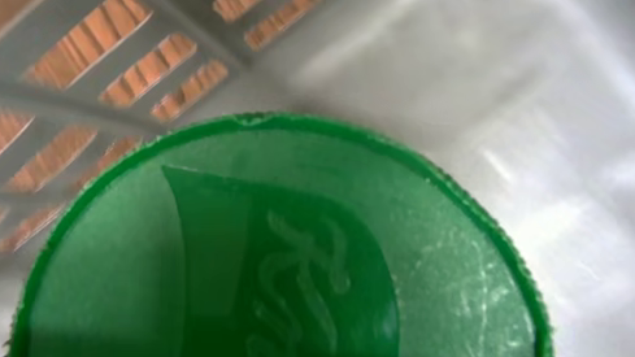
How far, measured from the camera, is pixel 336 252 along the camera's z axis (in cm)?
5.9

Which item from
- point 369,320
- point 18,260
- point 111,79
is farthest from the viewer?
point 18,260

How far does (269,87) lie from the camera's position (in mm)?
144

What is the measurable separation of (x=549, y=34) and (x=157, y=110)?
125mm

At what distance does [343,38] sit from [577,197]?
0.09 metres

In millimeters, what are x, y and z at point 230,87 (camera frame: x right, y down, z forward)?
(-29, -30, 139)

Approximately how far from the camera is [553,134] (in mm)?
141

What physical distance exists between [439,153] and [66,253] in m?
0.12

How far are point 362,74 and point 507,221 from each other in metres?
0.07

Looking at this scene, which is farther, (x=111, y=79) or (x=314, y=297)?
(x=111, y=79)

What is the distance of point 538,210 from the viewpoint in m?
0.14

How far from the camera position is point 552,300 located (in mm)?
146

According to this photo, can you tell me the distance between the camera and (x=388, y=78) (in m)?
0.14

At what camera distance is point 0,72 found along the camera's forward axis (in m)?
0.07

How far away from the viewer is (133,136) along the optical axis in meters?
0.13

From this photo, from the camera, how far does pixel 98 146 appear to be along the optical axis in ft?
0.38

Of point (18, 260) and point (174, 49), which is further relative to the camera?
point (18, 260)

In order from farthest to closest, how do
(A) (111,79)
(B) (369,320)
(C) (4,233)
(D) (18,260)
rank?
(D) (18,260) > (C) (4,233) > (A) (111,79) > (B) (369,320)

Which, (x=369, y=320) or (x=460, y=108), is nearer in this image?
(x=369, y=320)

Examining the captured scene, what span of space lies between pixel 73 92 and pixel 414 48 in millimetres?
104

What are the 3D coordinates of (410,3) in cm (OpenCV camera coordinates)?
(3.1, -5.8, 14.0)

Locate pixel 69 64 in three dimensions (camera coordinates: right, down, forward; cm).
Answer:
(-5.0, -2.3, 8.1)

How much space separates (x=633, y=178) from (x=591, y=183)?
1.2 cm
